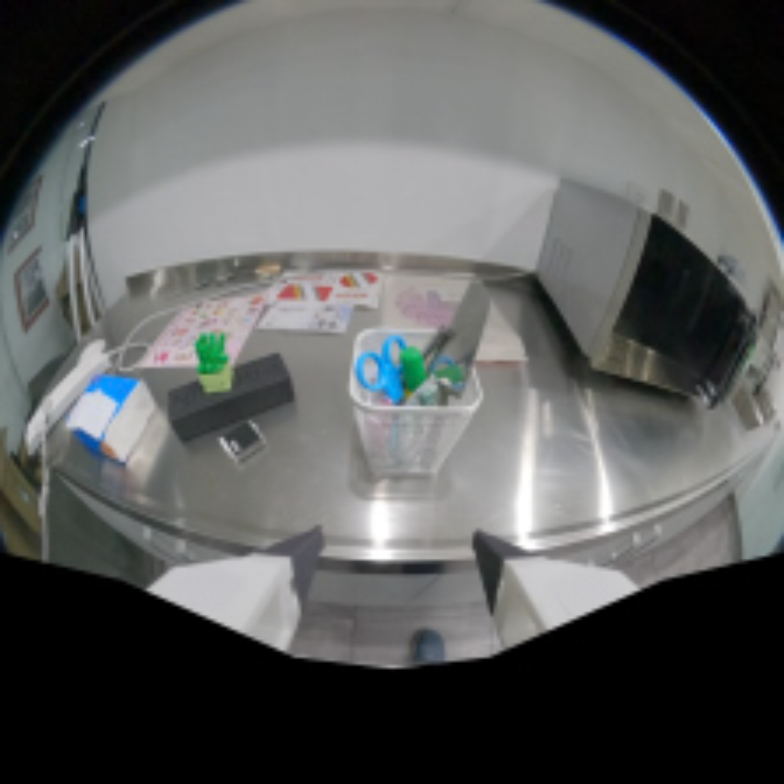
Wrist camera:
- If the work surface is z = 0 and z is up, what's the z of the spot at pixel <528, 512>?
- 0.0 inches
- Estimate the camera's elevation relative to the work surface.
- 10.5 inches
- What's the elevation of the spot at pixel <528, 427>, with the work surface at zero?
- 0.0 inches
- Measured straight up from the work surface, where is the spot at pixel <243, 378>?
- 1.4 inches
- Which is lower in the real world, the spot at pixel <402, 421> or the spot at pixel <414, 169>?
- the spot at pixel <402, 421>
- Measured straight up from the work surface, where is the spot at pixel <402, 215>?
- 5.0 inches
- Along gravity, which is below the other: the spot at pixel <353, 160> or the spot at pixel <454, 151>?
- the spot at pixel <353, 160>
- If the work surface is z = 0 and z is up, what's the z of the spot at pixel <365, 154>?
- 10.6 inches
